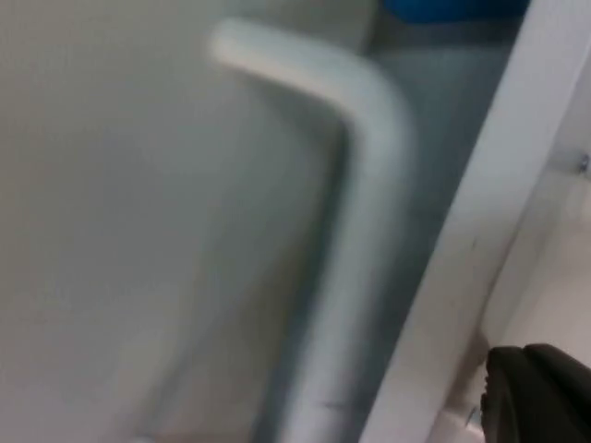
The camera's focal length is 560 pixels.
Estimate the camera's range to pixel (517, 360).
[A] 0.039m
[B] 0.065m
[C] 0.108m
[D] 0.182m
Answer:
C
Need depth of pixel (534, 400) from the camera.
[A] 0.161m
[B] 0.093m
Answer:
B
